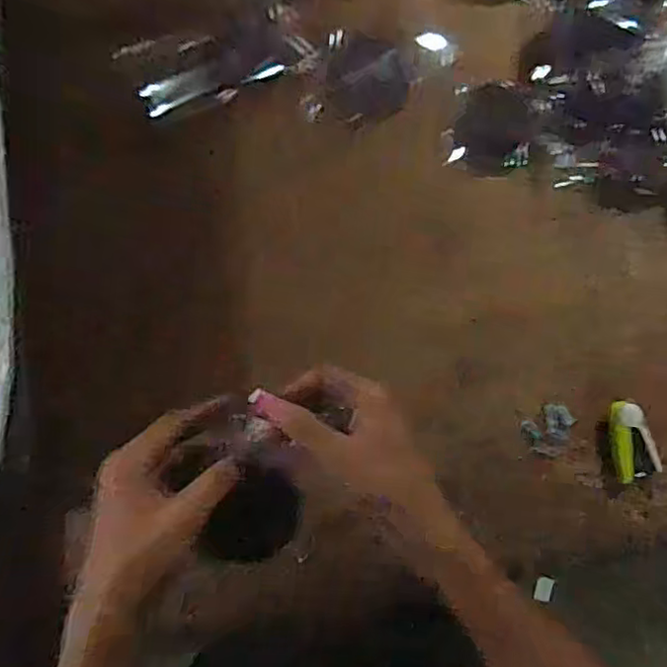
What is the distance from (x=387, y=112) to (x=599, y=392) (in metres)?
0.393

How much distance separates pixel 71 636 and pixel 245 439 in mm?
158

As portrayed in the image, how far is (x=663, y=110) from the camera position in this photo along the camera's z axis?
0.664 meters

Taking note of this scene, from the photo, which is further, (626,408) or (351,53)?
(351,53)

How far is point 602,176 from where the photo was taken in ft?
2.242

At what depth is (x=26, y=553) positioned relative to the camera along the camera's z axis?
0.617 meters

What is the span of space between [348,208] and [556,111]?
26.6 cm

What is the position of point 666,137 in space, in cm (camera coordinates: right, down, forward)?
(38.5, -22.4, 66.4)

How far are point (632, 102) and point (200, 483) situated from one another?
610 millimetres

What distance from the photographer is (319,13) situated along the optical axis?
30.23 inches

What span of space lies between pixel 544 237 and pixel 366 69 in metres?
0.271

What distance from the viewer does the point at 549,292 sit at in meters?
0.659

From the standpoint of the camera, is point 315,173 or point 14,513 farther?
point 315,173

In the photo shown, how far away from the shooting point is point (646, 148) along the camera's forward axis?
670 mm

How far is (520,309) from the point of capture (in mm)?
664

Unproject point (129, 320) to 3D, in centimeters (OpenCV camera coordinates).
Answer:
(-18.2, -0.7, 66.2)

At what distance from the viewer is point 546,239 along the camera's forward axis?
674mm

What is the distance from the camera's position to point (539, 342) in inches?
25.70

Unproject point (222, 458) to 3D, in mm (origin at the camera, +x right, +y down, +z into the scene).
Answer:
(-72, 92, 469)

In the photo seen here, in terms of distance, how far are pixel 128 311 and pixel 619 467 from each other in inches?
20.57

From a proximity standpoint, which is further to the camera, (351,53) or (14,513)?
(351,53)
